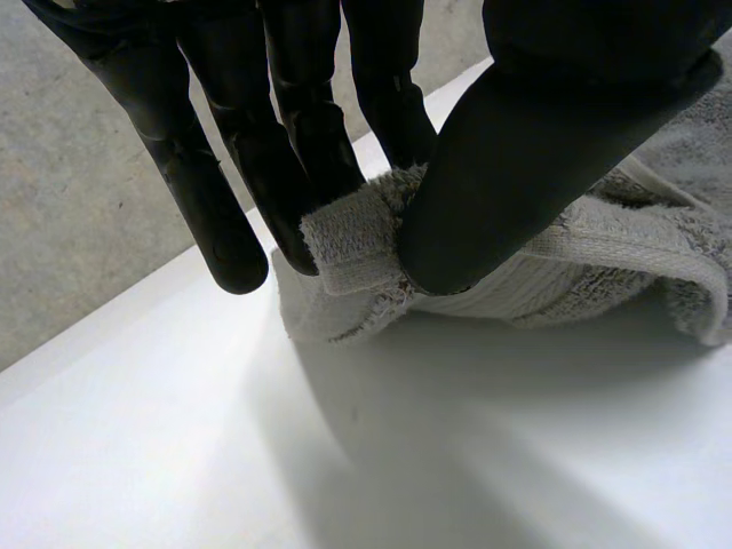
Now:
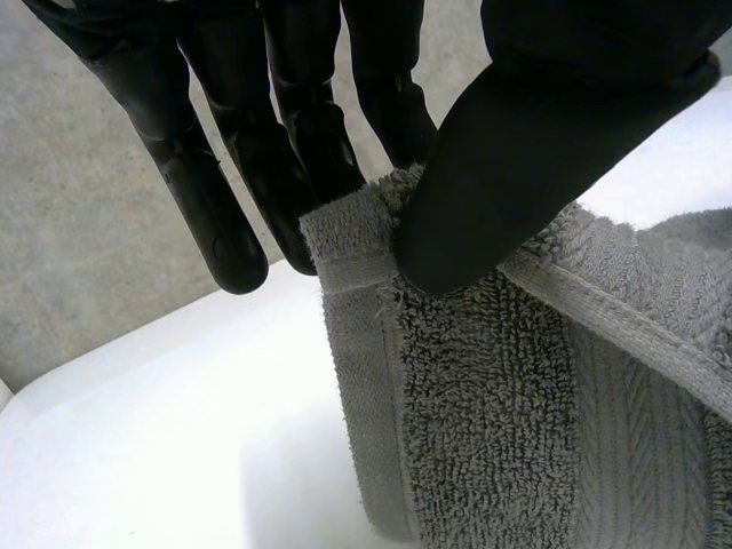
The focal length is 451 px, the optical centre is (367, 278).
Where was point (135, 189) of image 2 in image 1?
[15, 184]
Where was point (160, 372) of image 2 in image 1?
[72, 382]
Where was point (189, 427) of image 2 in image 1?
[95, 439]
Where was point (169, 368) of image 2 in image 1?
[82, 376]
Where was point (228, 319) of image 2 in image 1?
[144, 312]
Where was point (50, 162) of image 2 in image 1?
out of view
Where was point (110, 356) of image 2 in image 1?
[22, 372]
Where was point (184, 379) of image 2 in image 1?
[95, 385]
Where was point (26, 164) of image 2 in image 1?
out of view
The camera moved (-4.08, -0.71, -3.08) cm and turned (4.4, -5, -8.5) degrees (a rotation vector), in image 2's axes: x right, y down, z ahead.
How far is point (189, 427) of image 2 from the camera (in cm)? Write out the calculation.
In image 1: (95, 439)
Lens distortion: small
Without the rotation = (95, 439) rotated by (-4.4, 5, 8.5) degrees = (117, 431)
Shift in x = 117 − 189 = -72 px
Pixels from centre = 117 − 367 = -250 px
Depth = (focal length × move right − pixels from centre × move ahead) / shift = (451 × (-4.08) − (-250) × (-3.08)) / (-72) = (-1840.08 − 770) / (-72) = -2610.08 / (-72) = 36.3 cm
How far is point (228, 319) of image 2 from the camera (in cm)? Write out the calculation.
In image 1: (144, 312)
Lens distortion: small
Without the rotation = (144, 312) rotated by (-4.4, 5, 8.5) degrees = (185, 315)
Shift in x = 185 − 228 = -43 px
Pixels from centre = 185 − 367 = -182 px
Depth = (focal length × move right − pixels from centre × move ahead) / shift = (451 × (-4.08) − (-182) × (-3.08)) / (-43) = (-1840.08 − 560.56) / (-43) = -2400.64 / (-43) = 55.8 cm
